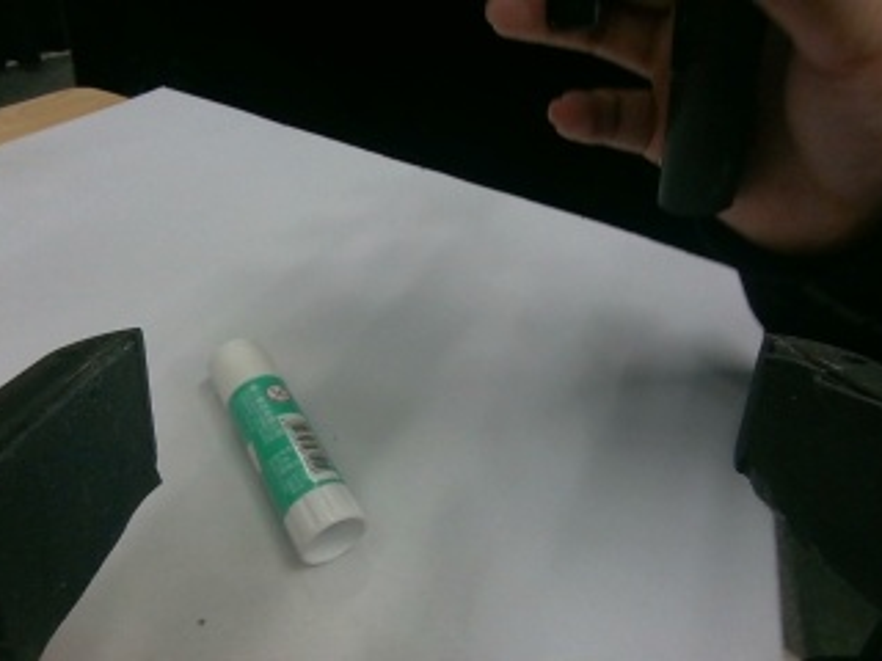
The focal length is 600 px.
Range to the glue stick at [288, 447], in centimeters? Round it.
21 cm.
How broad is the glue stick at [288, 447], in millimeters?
24 mm.
